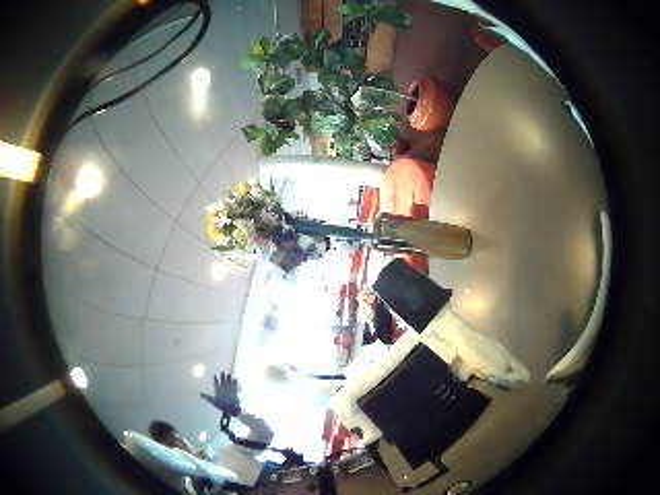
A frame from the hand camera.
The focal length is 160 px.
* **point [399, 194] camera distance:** 1.8m
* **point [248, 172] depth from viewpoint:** 2.6m
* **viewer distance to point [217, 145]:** 1.8m
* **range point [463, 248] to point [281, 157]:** 3.4m
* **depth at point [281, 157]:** 2.9m
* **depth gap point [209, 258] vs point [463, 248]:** 1.7m
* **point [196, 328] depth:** 1.7m
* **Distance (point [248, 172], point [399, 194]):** 2.7m
